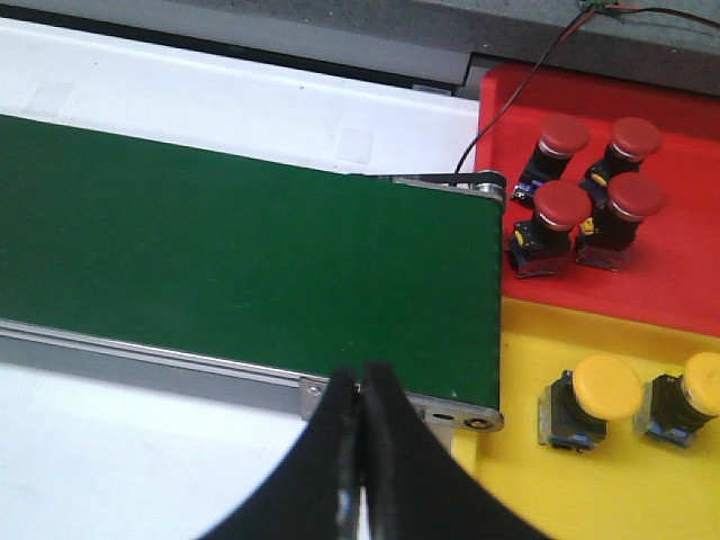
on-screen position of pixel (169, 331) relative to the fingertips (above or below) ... above
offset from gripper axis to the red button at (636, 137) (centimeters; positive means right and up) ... [20, 1]
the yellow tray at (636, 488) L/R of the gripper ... right
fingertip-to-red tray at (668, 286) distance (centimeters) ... 39
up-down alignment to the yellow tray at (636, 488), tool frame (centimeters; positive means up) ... -18
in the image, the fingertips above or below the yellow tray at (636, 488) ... above
